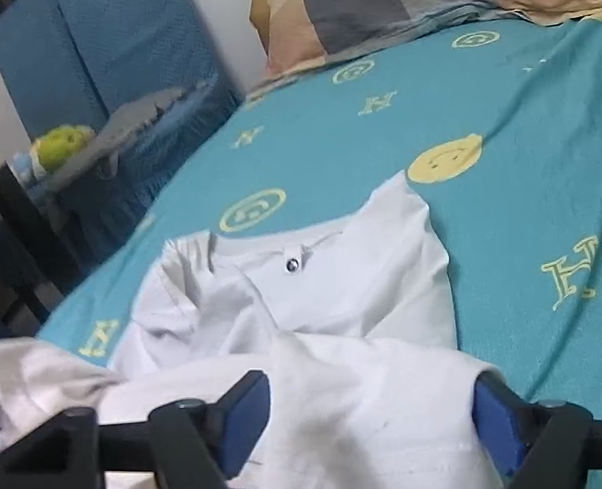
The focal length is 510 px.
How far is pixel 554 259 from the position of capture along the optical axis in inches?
10.90

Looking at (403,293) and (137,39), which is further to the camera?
(137,39)

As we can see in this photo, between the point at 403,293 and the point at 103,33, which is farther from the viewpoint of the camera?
the point at 103,33

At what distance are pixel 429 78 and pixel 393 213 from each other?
0.35m

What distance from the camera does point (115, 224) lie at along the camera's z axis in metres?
1.11

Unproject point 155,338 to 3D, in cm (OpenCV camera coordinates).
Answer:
(-10.8, 6.8, 36.0)

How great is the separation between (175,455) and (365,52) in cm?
81.9

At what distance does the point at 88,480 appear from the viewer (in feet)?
0.21

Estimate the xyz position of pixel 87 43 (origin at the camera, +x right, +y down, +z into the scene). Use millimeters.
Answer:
(-611, -557, 1255)

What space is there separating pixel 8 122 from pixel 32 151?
54.2 centimetres

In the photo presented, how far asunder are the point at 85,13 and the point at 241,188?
40.04 inches

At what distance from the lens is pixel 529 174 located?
357 millimetres

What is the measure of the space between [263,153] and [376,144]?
0.569 ft

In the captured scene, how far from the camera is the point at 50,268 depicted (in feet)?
2.82

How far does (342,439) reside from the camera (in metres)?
0.15

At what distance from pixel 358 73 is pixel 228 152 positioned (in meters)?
0.23

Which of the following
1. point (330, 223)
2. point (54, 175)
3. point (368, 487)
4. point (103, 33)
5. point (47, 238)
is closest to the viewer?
point (368, 487)

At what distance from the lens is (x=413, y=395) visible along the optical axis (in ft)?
0.49

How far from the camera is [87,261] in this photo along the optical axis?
115.6 centimetres

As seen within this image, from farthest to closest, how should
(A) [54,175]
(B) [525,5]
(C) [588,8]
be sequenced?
(A) [54,175] > (B) [525,5] > (C) [588,8]

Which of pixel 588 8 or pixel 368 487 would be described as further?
pixel 588 8

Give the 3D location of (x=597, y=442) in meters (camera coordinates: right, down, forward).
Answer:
(0.054, 0.037, 0.077)

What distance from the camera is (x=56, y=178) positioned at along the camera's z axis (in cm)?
105.6
